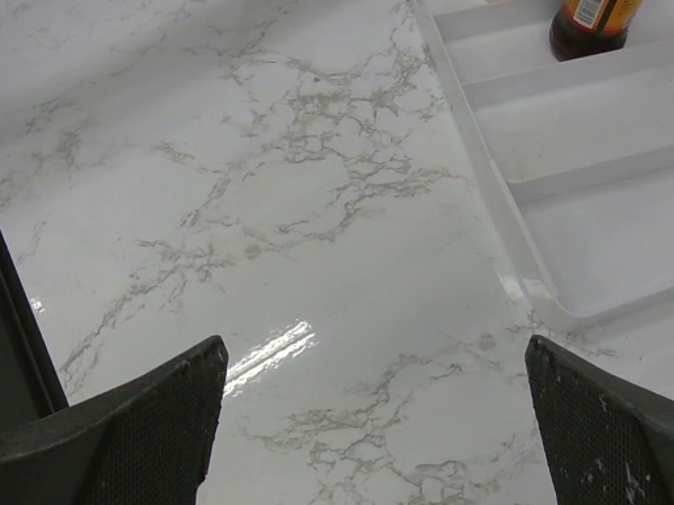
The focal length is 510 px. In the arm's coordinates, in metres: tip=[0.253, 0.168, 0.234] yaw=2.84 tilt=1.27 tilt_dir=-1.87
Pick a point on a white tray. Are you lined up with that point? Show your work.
White tray: at (637, 167)
Where the gripper would land if it went straight down: (378, 435)
Offset right in the picture: about 0.210 m
Offset up in the picture: about 0.200 m
Picture right, in the arm's axes = (cos(yaw), sin(yaw)) = (cos(2.84), sin(2.84)) = (-0.955, 0.297)
Picture up, in the arm's axes = (-sin(yaw), cos(yaw)) = (-0.297, -0.955)
Move = offset right * picture right + offset up * picture up = 0.210 * (-0.955, 0.297) + 0.200 * (-0.297, -0.955) = (-0.260, -0.129) m
Goal = tip + move = (0.253, 0.168) + (-0.260, -0.129) = (-0.007, 0.039) m
Distance to move = sqrt((-0.260)^2 + (-0.129)^2) = 0.290 m
Lined up (within 0.02 m)? 0.290 >= 0.02, so no
